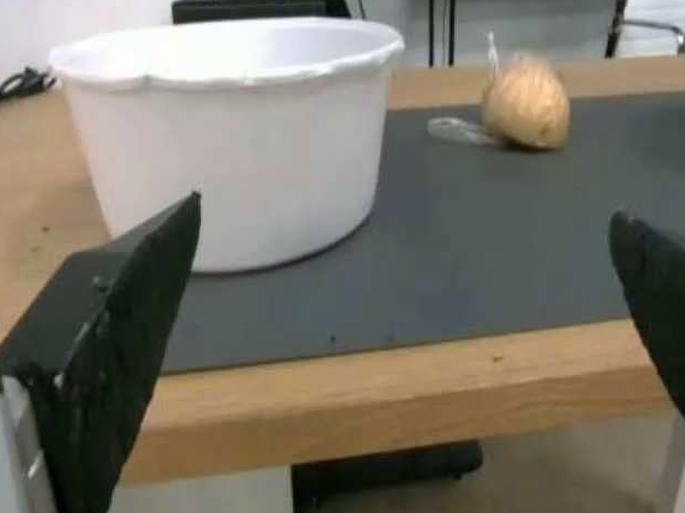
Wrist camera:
the beige ball at (525, 98) width estimate: 3.0 inches
